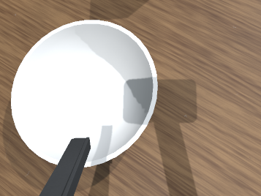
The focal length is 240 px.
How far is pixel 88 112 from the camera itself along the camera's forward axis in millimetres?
185

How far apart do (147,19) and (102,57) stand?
4.9cm

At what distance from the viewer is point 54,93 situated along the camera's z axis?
0.19 metres

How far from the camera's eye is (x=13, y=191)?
186mm

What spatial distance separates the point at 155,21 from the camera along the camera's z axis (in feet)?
0.65

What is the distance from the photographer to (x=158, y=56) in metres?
0.19

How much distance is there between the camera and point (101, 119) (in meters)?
0.18

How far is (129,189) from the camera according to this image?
16.9 centimetres

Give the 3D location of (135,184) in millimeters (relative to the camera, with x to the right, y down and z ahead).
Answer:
(3, 60, 169)

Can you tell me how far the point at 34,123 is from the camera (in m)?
0.18

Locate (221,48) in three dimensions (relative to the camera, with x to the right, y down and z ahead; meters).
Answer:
(0.068, -0.037, 0.181)

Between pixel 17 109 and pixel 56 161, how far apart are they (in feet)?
0.16

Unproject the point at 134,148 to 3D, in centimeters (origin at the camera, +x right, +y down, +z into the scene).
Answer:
(0.3, 3.7, 17.5)

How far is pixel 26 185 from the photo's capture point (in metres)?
0.18
